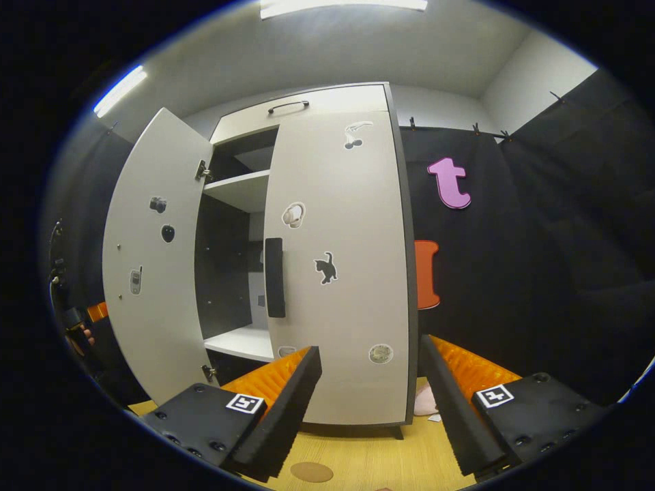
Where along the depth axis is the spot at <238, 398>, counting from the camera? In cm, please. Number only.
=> 6.8
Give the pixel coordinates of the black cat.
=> <326, 268>
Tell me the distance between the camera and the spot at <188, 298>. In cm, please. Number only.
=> 45.0
